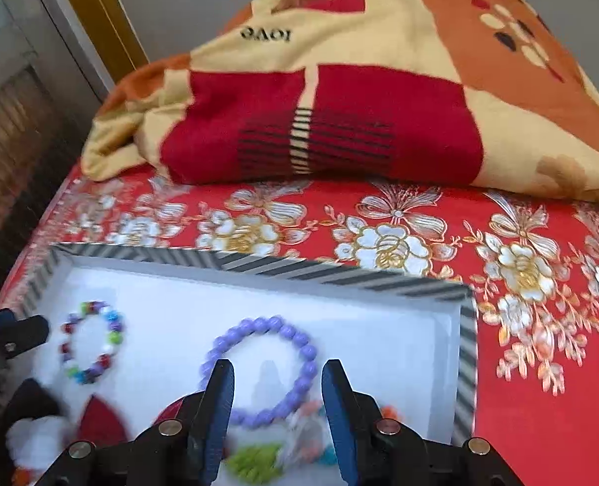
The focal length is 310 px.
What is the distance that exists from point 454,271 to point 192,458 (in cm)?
18.8

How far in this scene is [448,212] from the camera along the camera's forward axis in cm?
21.8

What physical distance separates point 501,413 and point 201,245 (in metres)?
0.237

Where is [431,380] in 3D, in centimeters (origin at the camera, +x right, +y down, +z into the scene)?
(7.5, 7.3, 14.7)

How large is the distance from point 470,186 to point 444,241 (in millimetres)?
70

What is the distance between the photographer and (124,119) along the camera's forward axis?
30.8 cm

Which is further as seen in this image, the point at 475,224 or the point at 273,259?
the point at 475,224

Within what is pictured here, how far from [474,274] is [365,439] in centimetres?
15.7

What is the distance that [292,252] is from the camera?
0.213 meters

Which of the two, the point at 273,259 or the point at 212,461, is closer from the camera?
the point at 212,461

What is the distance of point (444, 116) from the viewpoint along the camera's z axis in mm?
207

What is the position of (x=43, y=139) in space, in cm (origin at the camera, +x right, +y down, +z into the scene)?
(-44.2, -21.0, 38.3)

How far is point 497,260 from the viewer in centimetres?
18.8

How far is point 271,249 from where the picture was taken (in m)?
0.218

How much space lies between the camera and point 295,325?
177 mm

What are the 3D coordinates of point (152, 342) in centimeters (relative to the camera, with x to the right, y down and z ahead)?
(-9.9, 6.5, 18.1)

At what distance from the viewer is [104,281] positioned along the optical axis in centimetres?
22.0

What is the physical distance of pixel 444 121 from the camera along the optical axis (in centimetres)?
20.6

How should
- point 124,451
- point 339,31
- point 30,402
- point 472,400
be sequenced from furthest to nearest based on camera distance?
point 339,31, point 30,402, point 472,400, point 124,451

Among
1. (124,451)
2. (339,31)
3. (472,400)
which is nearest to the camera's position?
(124,451)

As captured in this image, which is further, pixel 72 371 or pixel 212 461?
pixel 72 371

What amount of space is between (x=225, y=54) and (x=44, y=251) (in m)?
0.301

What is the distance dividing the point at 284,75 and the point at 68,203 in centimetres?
30.5
